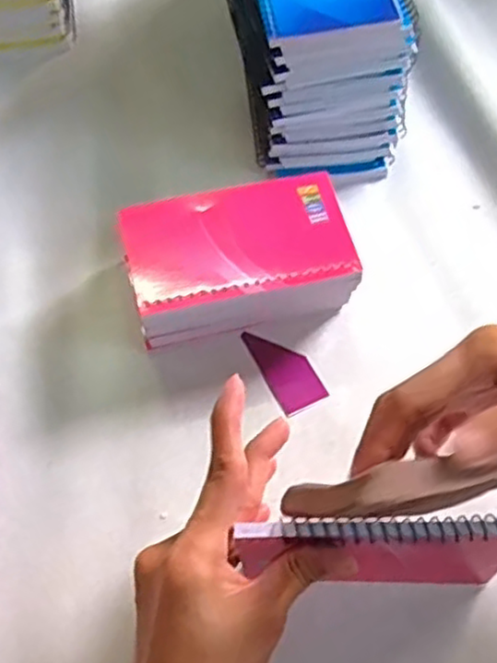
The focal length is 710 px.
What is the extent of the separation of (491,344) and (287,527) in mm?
120

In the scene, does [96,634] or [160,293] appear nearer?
[96,634]

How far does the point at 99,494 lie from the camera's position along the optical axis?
41.4 centimetres

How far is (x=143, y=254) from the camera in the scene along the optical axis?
0.44 metres

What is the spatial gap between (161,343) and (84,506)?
113 mm

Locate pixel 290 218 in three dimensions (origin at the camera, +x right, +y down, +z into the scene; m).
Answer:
(0.027, -0.068, 0.447)

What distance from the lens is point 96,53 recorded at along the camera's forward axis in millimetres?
617

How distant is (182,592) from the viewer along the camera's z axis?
0.28m

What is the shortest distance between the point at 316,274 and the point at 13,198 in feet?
0.83

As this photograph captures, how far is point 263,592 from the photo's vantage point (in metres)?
0.29

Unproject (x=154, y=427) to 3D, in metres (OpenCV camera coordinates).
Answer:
(-0.058, 0.060, 0.439)

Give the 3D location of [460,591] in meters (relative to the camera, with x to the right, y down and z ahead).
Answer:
(0.114, 0.139, 0.360)

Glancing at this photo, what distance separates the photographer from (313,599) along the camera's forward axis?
357mm

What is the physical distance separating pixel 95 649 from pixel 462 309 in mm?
315

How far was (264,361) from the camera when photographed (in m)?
0.46

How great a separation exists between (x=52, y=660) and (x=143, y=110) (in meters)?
0.41

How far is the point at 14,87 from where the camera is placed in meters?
0.61

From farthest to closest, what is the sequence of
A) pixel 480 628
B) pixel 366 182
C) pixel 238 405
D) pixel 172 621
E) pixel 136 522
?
pixel 366 182, pixel 136 522, pixel 480 628, pixel 238 405, pixel 172 621

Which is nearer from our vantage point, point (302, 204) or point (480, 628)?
point (480, 628)

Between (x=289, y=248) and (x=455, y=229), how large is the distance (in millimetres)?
153

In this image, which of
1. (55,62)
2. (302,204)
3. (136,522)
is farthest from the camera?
(55,62)

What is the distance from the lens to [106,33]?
63.2 cm

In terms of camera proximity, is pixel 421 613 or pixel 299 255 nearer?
pixel 421 613
